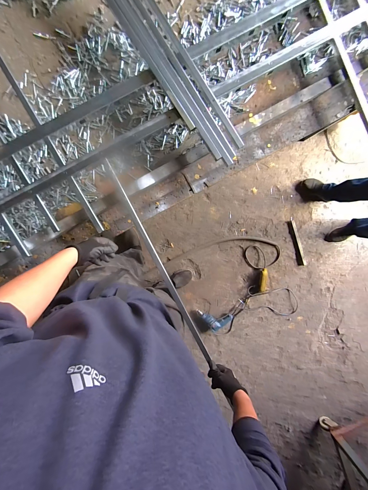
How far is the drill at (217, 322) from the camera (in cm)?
155.0
